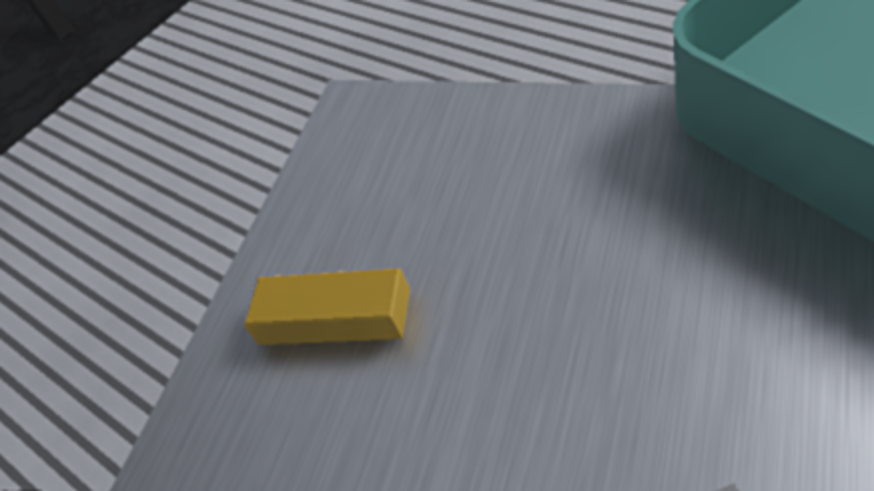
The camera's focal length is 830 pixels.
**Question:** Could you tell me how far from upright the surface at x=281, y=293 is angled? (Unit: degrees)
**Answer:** 90 degrees.

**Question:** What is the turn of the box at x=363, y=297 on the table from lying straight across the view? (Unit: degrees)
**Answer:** 6 degrees.

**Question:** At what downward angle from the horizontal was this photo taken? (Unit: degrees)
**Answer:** 48 degrees.

